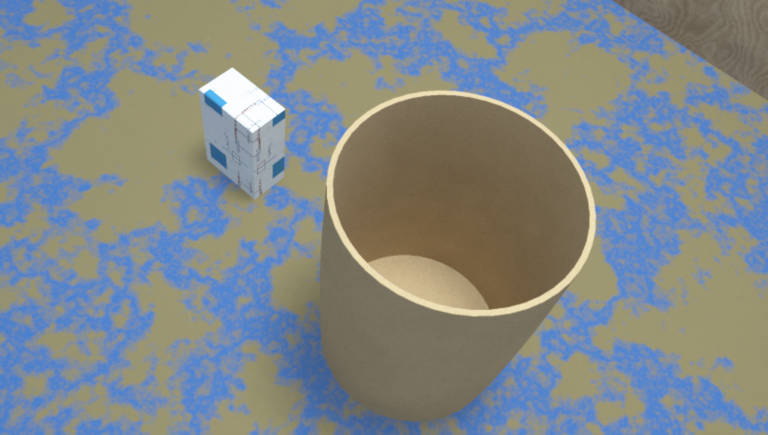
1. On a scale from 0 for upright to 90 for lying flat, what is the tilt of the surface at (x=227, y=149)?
around 0 degrees
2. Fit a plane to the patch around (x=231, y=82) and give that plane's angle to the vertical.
around 90 degrees
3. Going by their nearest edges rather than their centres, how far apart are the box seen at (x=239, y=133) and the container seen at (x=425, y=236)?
around 8.1 centimeters
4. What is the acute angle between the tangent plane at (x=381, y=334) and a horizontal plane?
around 89 degrees
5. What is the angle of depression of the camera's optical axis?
around 56 degrees
